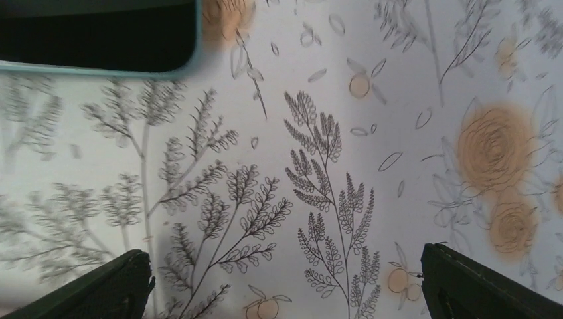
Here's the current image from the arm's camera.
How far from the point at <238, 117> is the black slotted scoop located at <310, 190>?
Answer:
I'd need a view that shows the black slotted scoop, and this one doesn't.
